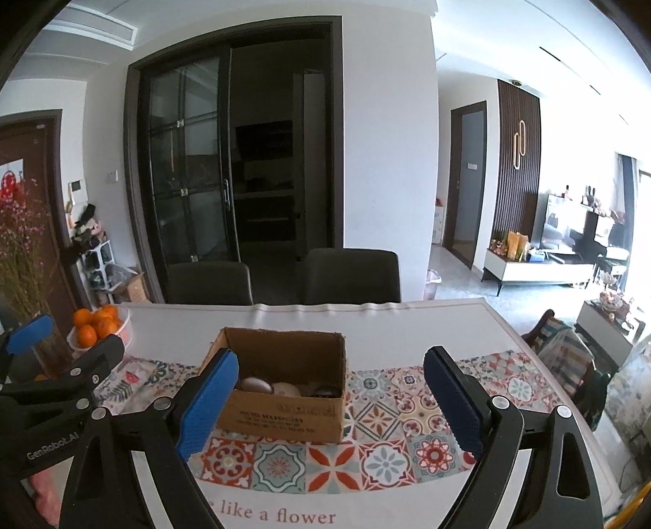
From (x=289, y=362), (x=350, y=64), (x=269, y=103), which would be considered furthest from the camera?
(x=269, y=103)

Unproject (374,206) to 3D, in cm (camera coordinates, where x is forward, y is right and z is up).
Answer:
(154.2, 30.3, 36.2)

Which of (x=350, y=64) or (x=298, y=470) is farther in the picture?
(x=350, y=64)

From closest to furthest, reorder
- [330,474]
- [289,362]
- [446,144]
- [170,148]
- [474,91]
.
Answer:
1. [330,474]
2. [289,362]
3. [170,148]
4. [474,91]
5. [446,144]

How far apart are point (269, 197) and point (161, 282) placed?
199.4cm

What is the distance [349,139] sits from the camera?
1.377 meters

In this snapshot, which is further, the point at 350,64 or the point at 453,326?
the point at 350,64

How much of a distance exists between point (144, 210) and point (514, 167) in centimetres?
353.4

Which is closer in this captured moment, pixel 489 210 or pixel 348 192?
pixel 348 192

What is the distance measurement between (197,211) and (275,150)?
6.733ft

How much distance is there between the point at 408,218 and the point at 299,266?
0.888 meters

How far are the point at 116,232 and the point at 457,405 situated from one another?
90.25 inches

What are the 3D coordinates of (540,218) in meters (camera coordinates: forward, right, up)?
(2.235, 2.586, 0.607)

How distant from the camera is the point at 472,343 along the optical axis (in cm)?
60.9

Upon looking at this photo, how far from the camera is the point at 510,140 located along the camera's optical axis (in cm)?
195.0

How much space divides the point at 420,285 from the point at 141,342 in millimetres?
1726

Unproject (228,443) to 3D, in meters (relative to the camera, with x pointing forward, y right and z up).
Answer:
(0.364, -0.185, -0.331)

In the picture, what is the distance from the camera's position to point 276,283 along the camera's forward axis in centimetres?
256.8

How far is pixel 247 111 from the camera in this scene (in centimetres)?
297.5

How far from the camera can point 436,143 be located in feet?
4.544

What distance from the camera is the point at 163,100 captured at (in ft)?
4.232

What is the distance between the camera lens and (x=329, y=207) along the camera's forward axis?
1691 millimetres

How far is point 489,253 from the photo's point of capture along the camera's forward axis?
2.382m
